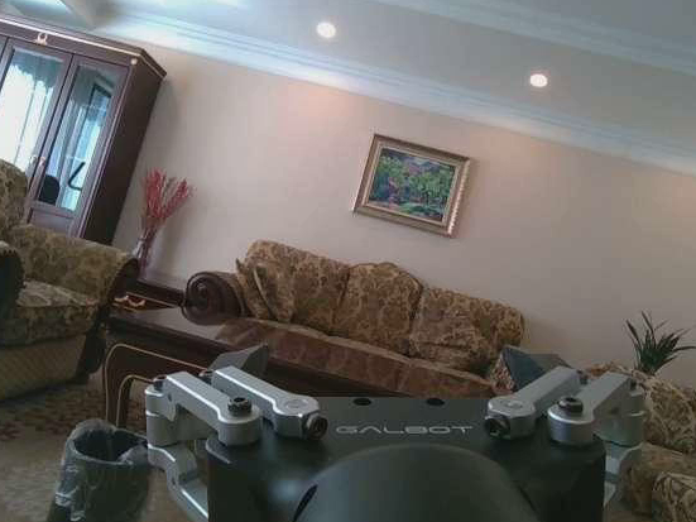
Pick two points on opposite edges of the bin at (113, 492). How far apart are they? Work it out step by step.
Actual size ≈ 21.6 cm
Opposite edges: (58, 477), (146, 501)
Size in pixels = √((146 − 58)² + (501 − 477)²) = 91 px
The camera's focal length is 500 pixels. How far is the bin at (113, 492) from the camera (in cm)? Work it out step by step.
Distance = focal length × actual size / size in pixels = 500 × 21.6 / 91 = 118.7 cm
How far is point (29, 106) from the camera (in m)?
3.688
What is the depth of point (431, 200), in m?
3.889
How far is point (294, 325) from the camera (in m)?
3.309
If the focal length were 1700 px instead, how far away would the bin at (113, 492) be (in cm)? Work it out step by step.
Distance = focal length × actual size / size in pixels = 1700 × 21.6 / 91 = 403.5 cm
